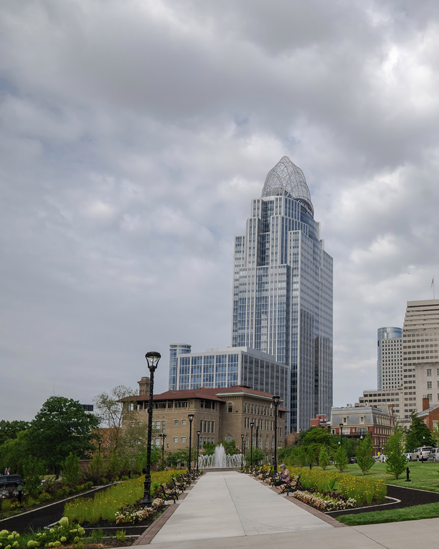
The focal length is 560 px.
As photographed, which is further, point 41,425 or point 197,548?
point 41,425

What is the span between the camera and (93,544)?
1645cm

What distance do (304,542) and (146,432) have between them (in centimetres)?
6571

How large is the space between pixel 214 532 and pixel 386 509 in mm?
6873

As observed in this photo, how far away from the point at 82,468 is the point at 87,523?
1530 inches

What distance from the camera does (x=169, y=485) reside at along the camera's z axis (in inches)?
1334

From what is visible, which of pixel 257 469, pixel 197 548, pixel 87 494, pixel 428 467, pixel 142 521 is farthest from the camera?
pixel 257 469

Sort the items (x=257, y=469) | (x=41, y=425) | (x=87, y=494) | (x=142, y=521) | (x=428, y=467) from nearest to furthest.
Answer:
(x=142, y=521)
(x=87, y=494)
(x=428, y=467)
(x=257, y=469)
(x=41, y=425)

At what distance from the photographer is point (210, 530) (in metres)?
18.5

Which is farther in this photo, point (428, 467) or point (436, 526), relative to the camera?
point (428, 467)

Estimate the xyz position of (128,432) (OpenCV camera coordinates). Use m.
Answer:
(-12.17, 21.05, 75.38)

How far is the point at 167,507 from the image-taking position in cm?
2686

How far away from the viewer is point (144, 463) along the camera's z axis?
57.7m

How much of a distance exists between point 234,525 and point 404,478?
70.5ft

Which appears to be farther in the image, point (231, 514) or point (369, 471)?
point (369, 471)

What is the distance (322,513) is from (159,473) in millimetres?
28294

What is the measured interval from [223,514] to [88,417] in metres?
55.8

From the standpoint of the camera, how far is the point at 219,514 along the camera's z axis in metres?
22.9

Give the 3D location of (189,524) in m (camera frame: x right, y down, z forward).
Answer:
(-1.05, 8.88, 20.03)

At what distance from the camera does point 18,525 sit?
2305 centimetres

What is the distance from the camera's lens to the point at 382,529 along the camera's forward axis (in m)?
16.4

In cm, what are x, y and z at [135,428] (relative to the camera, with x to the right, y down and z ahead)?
(-1124, 2061, 7550)

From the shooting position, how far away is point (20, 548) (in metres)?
16.0
